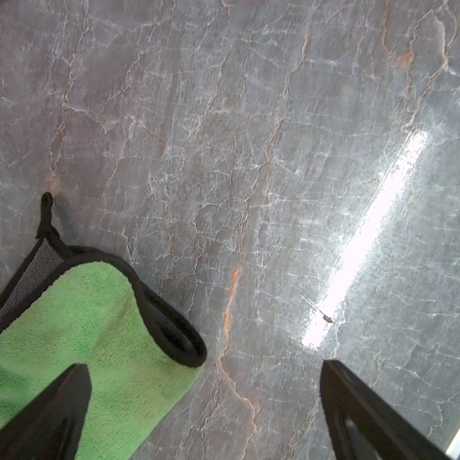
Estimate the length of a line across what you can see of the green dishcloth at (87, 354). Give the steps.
Physical size ≈ 15.7 cm
Endpoints: (1, 293), (168, 412)
Size in the image = sqrt((168 - 1)^2 + (412 - 293)^2) = 205 px
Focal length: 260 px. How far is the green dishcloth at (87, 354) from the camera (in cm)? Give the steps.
Depth = focal length * physical size / size in the image = 260 * 15.7 / 205 = 19.9 cm
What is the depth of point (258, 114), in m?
0.198
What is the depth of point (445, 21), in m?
0.182
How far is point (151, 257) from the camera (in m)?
0.211
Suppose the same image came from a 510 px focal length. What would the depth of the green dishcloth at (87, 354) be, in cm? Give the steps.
Depth = focal length * physical size / size in the image = 510 * 15.7 / 205 = 39.1 cm
